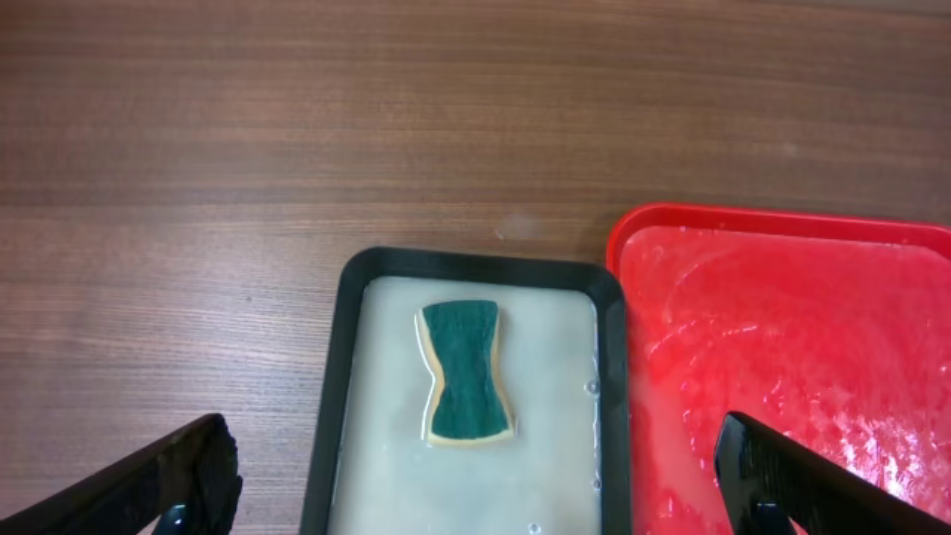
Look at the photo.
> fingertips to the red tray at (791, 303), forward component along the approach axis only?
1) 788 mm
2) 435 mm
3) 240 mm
3) 240 mm
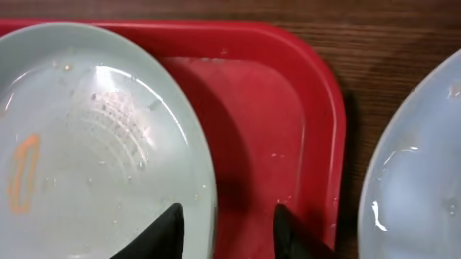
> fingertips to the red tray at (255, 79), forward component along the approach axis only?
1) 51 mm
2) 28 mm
1) 51 mm
